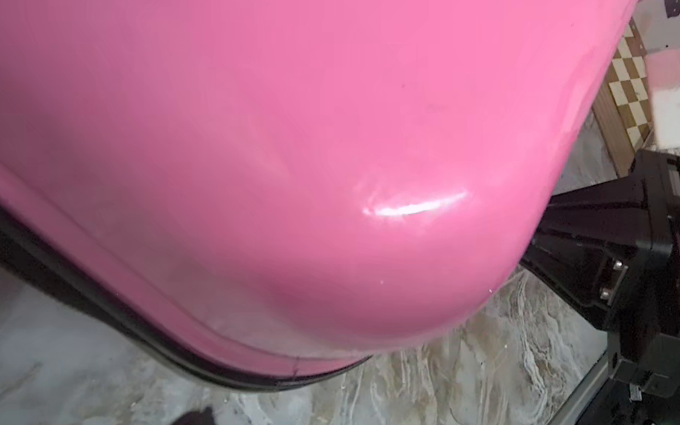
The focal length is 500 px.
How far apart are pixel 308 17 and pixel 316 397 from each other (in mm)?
252

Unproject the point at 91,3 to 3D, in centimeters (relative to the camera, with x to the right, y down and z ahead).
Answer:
(-3.8, -3.2, 8.9)

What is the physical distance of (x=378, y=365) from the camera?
1.080ft

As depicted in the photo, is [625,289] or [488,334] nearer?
[625,289]

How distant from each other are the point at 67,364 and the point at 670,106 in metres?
0.277

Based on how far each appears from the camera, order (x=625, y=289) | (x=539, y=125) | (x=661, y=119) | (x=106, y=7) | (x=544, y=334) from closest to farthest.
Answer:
(x=106, y=7) → (x=539, y=125) → (x=661, y=119) → (x=625, y=289) → (x=544, y=334)

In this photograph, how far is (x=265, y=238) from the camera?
100 millimetres

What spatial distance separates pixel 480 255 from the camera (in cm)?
10.7

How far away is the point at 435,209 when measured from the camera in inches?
3.98

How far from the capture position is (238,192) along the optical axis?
3.82 inches

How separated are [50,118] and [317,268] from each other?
0.051m

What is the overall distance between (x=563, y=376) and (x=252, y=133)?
0.386 m

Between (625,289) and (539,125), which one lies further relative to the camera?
(625,289)

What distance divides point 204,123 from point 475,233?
0.056 m

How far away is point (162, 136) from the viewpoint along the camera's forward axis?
95mm

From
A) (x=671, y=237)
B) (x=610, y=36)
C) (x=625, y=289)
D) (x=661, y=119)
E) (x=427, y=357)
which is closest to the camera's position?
(x=610, y=36)

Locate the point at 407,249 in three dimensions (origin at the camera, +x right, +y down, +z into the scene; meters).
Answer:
(0.014, 0.007, 0.101)

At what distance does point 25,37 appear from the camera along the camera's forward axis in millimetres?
92

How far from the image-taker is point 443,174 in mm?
102

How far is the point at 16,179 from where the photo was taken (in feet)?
0.397

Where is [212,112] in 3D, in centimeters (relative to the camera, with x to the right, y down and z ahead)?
(-2.1, -1.7, 9.3)

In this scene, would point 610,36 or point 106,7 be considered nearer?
point 106,7

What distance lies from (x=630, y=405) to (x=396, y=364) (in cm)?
23.5
